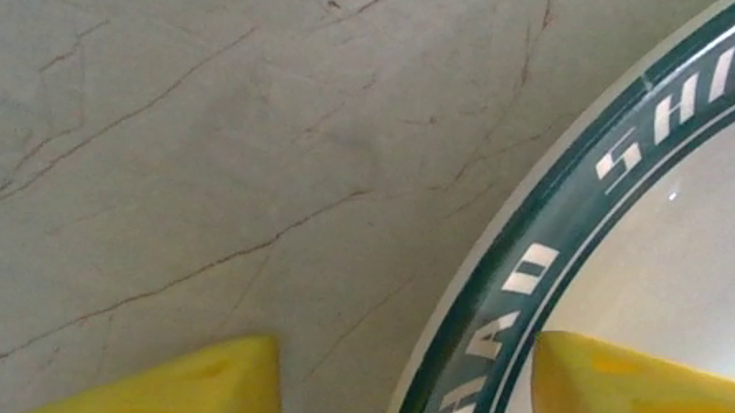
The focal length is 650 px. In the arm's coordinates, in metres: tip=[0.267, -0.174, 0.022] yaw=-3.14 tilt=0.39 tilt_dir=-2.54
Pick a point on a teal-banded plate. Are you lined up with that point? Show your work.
Teal-banded plate: at (730, 219)
Going straight down, the gripper lands at: (406, 368)
Error right in the image ≈ 0.057 m
Error up in the image ≈ 0.014 m
Image right, in the arm's axes = (cos(yaw), sin(yaw)) = (cos(-3.14), sin(-3.14)) = (-1.000, -0.002)
Image up, in the arm's axes = (-sin(yaw), cos(yaw)) = (0.002, -1.000)
Move = error right × image right + error up × image up = 0.057 × (-1.000, -0.002) + 0.014 × (0.002, -1.000) = (-0.057, -0.014) m
New position = tip + move = (0.267, -0.174) + (-0.057, -0.014) = (0.210, -0.188) m
Distance to move = √((-0.057)² + (-0.014)²) = 0.059 m
Lined up (within 0.02 m)? 0.059 ≥ 0.02, so no
